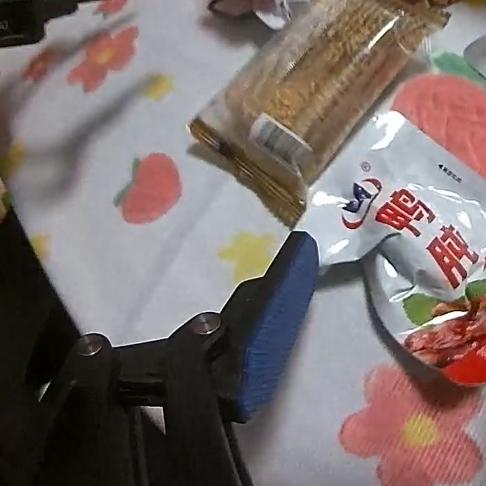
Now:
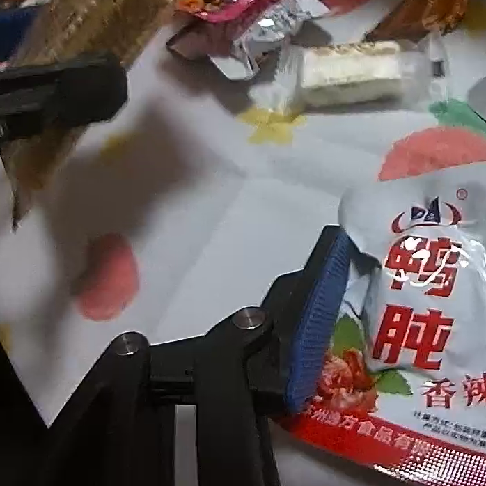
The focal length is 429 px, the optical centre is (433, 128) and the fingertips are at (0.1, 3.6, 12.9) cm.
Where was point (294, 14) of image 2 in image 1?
out of view
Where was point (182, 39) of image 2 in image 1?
[223, 0]
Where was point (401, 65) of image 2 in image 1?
[410, 26]
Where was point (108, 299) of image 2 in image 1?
[151, 206]
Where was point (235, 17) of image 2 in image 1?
out of view
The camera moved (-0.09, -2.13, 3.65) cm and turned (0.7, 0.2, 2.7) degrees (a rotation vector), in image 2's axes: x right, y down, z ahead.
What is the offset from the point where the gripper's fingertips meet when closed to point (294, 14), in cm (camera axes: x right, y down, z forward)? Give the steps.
In image 1: out of view, so can't triangulate
Estimated depth ≈ 17.0 cm
Right of the camera ≈ -5.9 cm
Down from the camera ≈ -4.8 cm
Offset = (right, down, depth) − fingertips = (-5.9, -4.8, 17.0) − (0.1, 3.6, 12.9) = (-6.0, -8.4, 4.1) cm
Between the fingers? no
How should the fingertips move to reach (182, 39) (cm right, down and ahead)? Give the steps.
In image 1: (223, 0)
Lens distortion: too large to triangulate
Estimated depth ≈ 18.3 cm
Right of the camera ≈ -12.4 cm
Down from the camera ≈ -4.4 cm
Offset = (right, down, depth) − fingertips = (-12.4, -4.4, 18.3) − (0.1, 3.6, 12.9) = (-12.5, -8.0, 5.4) cm
Between the fingers? no
